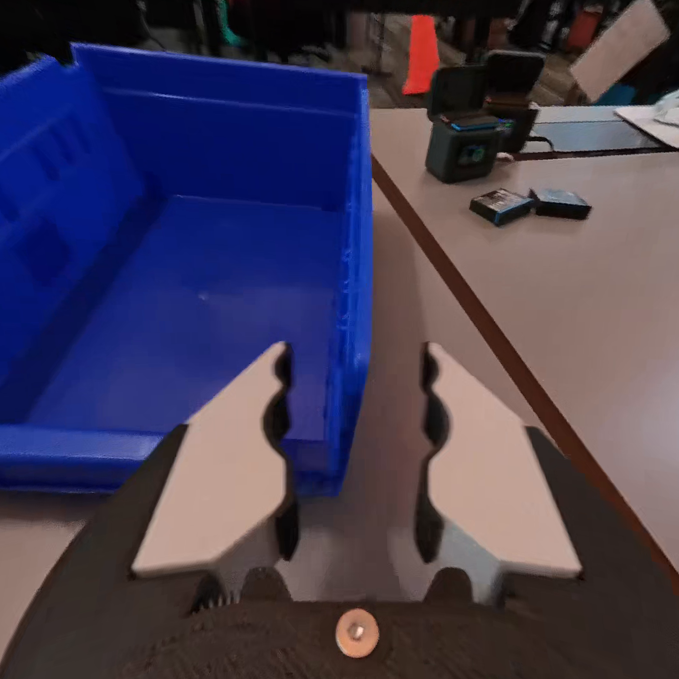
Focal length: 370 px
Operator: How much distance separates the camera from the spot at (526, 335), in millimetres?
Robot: 273
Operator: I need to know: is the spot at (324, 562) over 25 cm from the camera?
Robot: nope
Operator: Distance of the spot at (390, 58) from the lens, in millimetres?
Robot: 3560
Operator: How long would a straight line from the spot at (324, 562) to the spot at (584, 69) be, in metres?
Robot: 3.288
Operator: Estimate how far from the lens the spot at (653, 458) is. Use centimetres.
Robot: 20.5
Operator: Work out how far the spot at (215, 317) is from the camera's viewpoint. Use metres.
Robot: 0.262
